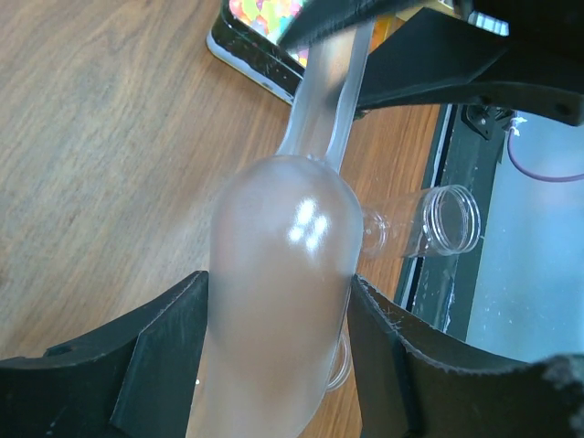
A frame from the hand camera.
- How far from the camera would you say the spot at pixel (92, 154) is? Reply in plain English.
- Maybe 27.6 cm.
- Any idea how far the spot at pixel (302, 165) is from the spot at pixel (283, 218)? Reply in plain English.
- About 2.4 cm apart.
- Looking at this photo, what's the depth of the spot at pixel (532, 176)? Reply in plain English.
- The camera is 63.3 cm from the spot at pixel (532, 176).
- The spot at pixel (150, 231) — depth? Reply in plain English.
- Around 29.0 cm.
- Estimate the distance that separates the spot at pixel (110, 131) and the spot at pixel (417, 87). Reply in plain English.
- Somewhere around 23.5 cm.
- Which of the spot at pixel (110, 131) and the spot at pixel (302, 165) is the camera farther from? Reply in plain English.
- The more distant is the spot at pixel (110, 131).
